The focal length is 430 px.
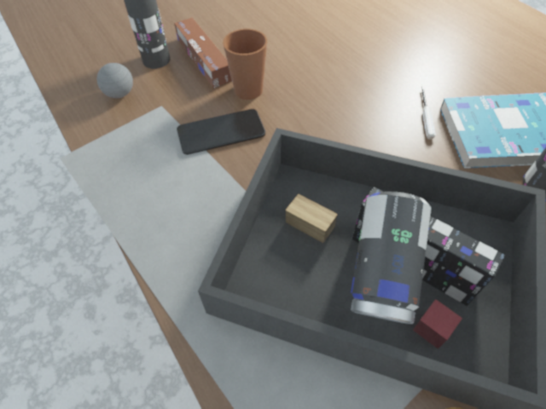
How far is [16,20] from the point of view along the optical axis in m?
1.019

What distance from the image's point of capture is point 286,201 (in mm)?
690

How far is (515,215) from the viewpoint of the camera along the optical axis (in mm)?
648

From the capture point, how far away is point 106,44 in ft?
3.136

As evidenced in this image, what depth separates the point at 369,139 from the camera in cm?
77.3

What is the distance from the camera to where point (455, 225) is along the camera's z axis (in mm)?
660

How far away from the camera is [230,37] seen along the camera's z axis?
0.786m

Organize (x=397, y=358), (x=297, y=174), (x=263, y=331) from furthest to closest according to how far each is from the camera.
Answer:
(x=297, y=174)
(x=263, y=331)
(x=397, y=358)

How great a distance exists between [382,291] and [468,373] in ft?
0.420

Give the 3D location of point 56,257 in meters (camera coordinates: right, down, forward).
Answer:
(-0.826, 0.204, 1.607)

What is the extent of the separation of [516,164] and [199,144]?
1.800ft

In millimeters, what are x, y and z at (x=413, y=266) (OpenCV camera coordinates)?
(155, 69, 475)

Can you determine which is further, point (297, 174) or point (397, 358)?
point (297, 174)

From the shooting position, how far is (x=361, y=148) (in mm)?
658

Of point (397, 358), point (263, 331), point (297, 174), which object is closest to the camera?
point (397, 358)

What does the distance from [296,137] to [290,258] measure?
19.2cm

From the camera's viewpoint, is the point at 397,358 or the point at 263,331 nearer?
the point at 397,358

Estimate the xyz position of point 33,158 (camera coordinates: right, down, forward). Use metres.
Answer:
(-1.086, -0.211, 1.906)

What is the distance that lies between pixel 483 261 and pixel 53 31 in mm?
1020

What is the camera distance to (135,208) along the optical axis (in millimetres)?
690

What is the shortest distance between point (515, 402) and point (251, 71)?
0.631 meters

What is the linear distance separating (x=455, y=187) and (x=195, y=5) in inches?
30.35
